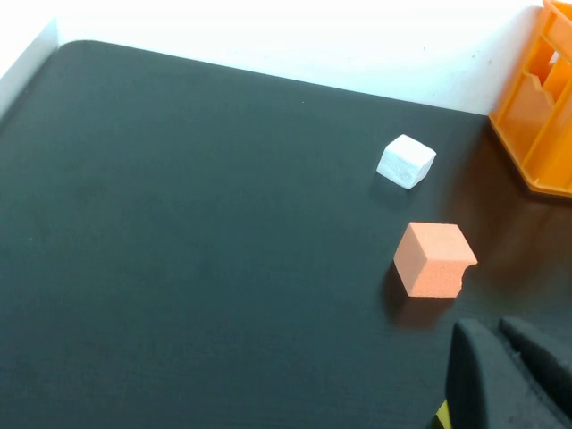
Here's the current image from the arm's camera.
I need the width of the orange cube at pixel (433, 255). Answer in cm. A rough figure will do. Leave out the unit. 6
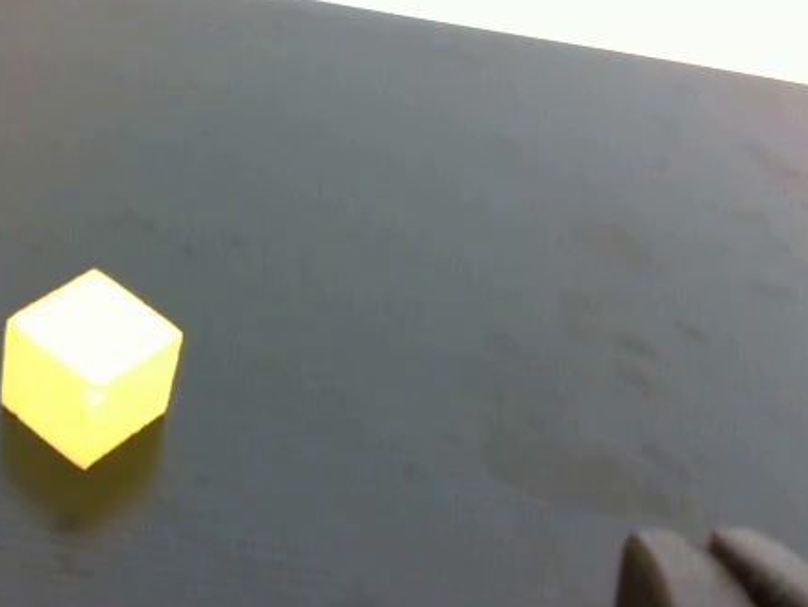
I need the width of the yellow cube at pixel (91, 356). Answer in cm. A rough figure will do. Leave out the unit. 5
